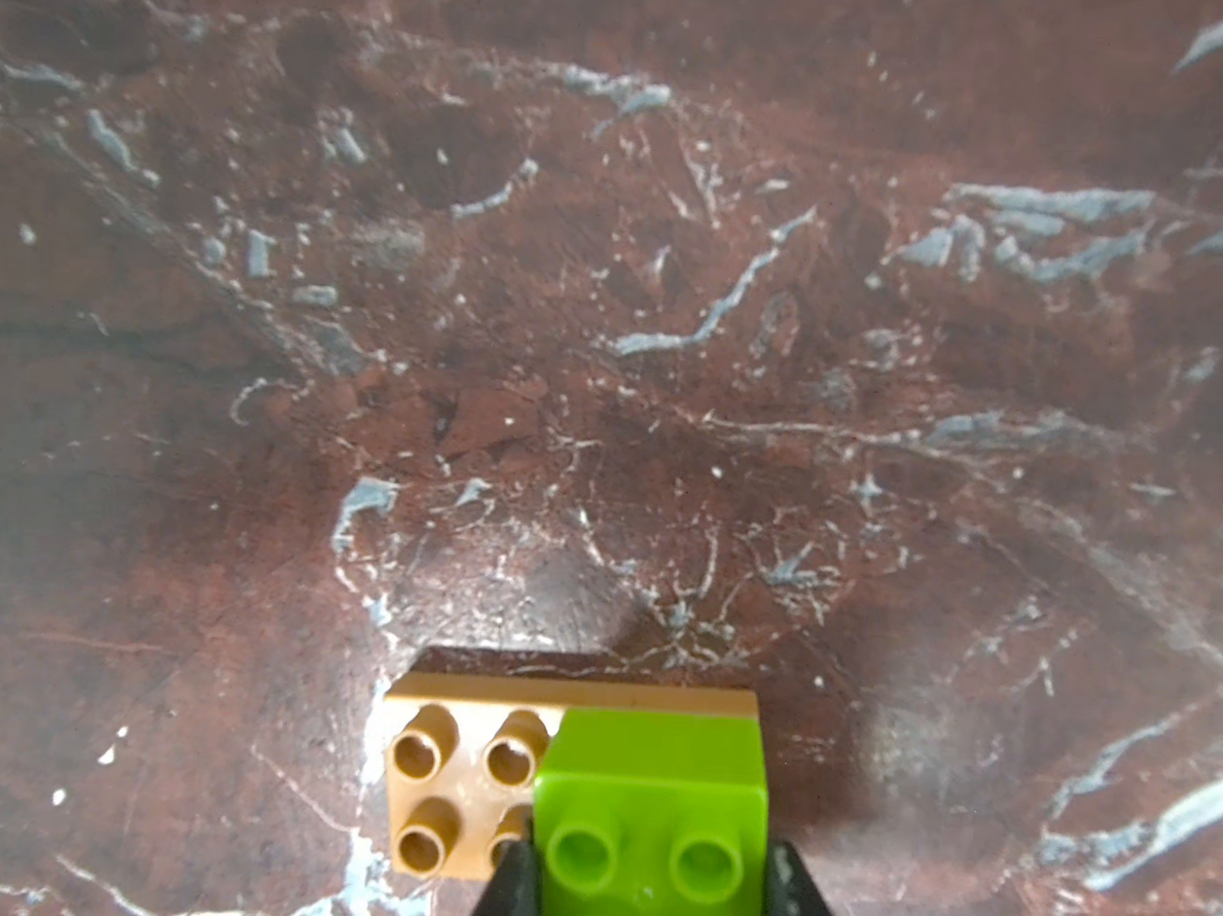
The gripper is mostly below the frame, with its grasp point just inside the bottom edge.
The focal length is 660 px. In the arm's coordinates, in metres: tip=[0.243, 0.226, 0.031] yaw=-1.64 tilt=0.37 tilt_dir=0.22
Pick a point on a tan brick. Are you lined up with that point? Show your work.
Tan brick: at (456, 784)
Going straight down, the gripper lands at: (650, 873)
Offset right in the picture ≈ -0.033 m
Offset up in the picture ≈ 0.005 m
Picture right, in the arm's axes = (cos(yaw), sin(yaw)) = (cos(-1.64), sin(-1.64)) = (-0.069, -0.998)
Picture up, in the arm's axes = (-sin(yaw), cos(yaw)) = (0.998, -0.069)
Move = offset right * picture right + offset up * picture up = -0.033 * (-0.069, -0.998) + 0.005 * (0.998, -0.069) = (0.007, 0.033) m
Target = tip + move = (0.243, 0.226) + (0.007, 0.033) = (0.250, 0.259) m
Distance to move = sqrt(0.007^2 + 0.033^2) = 0.034 m
Lined up (within 0.02 m)? 0.034 >= 0.02, so no
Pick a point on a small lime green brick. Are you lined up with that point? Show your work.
Small lime green brick: at (652, 784)
Going straight down, the gripper lands at: (650, 873)
Offset right in the picture ≈ 0.001 m
Offset up in the picture ≈ 0.016 m
Picture right, in the arm's axes = (cos(yaw), sin(yaw)) = (cos(-1.64), sin(-1.64)) = (-0.069, -0.998)
Picture up, in the arm's axes = (-sin(yaw), cos(yaw)) = (0.998, -0.069)
Move = offset right * picture right + offset up * picture up = 0.001 * (-0.069, -0.998) + 0.016 * (0.998, -0.069) = (0.016, -0.002) m
Target = tip + move = (0.243, 0.226) + (0.016, -0.002) = (0.259, 0.224) m
Distance to move = sqrt(0.016^2 + (-0.002)^2) = 0.016 m
Lined up (within 0.02 m)? 0.016 < 0.02, so yes
